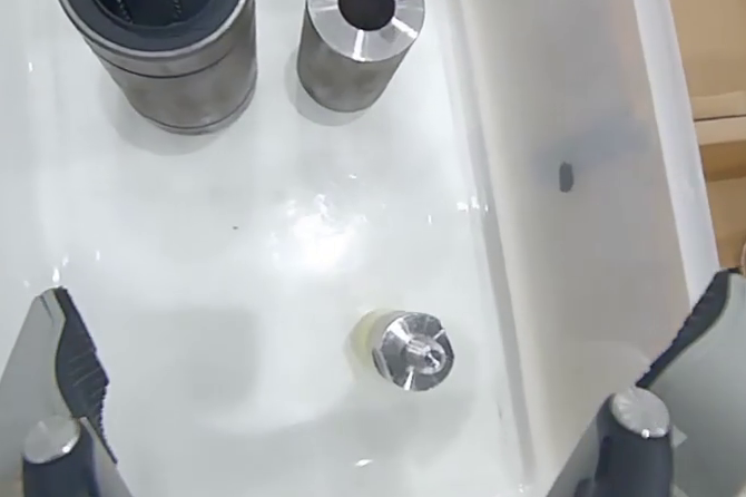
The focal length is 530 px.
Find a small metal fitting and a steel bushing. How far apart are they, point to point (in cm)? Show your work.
Small metal fitting: pixel (411, 350), depth ~ 16.6 cm
Steel bushing: pixel (359, 32), depth ~ 16.6 cm
Difference across the image ~ 10.1 cm
Depth difference = 16.6 - 16.6 = 0.0 cm
Straight-line distance = sqrt(difference across the image**2 + depth difference**2) = sqrt(10.1**2 + 0.0**2) = 10.1 cm
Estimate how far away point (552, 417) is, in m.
0.208
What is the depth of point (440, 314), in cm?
21.9
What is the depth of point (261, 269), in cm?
20.8
